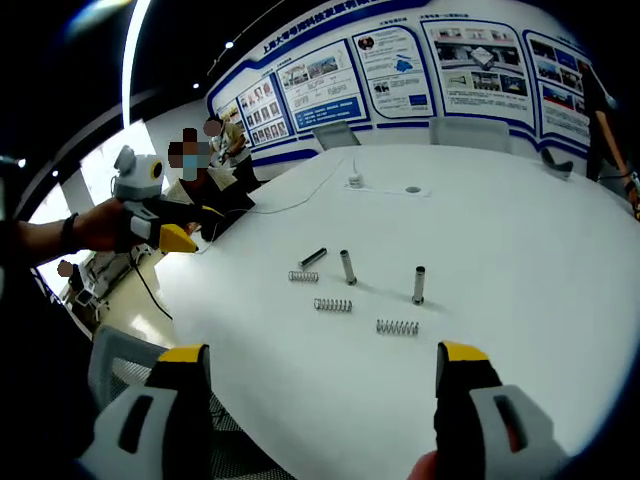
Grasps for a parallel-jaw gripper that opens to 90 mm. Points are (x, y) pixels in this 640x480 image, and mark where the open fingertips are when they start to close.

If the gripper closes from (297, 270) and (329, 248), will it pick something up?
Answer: Yes

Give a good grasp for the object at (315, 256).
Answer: [[306, 253], [322, 266]]

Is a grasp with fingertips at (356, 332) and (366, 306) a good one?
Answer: No

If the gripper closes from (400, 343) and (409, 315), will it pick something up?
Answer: Yes

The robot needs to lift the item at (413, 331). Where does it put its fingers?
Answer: [[394, 341], [398, 314]]

